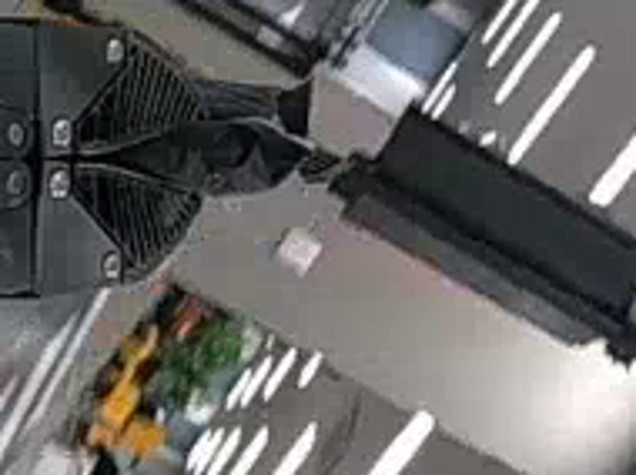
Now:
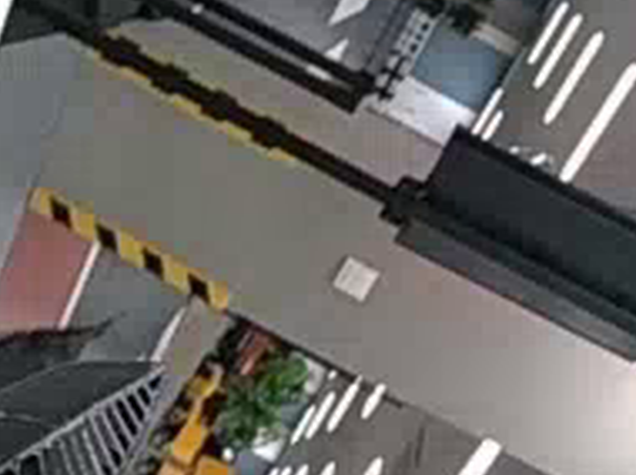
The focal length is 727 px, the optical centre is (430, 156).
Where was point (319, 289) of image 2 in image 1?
[261, 260]
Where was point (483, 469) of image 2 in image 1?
[418, 442]
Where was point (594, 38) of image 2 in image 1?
[551, 19]
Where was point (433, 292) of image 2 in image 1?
[377, 267]
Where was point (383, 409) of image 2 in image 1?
[320, 380]
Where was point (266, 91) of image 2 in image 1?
[216, 52]
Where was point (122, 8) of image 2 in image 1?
out of view
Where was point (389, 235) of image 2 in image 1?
[337, 209]
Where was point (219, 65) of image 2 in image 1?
[168, 21]
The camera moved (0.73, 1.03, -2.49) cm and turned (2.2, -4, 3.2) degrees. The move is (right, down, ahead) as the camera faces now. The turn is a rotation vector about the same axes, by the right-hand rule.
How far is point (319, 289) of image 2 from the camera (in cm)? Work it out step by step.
Same point in image 1: (261, 260)
Lens distortion: small
With the camera's turn undone = (261, 260) rotated by (-2.2, 4, -3.2) degrees = (320, 295)
Disparity in y = 295 - 289 = 6 px, too small to triangulate
Depth ≈ 254.2 cm
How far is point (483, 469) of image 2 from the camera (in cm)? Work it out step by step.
Same point in image 1: (418, 442)
Lens distortion: small
With the camera's turn undone = (418, 442) rotated by (-2.2, 4, -3.2) degrees = (486, 474)
Disparity in y = 474 - 469 = 5 px, too small to triangulate
Depth ≈ 466.2 cm
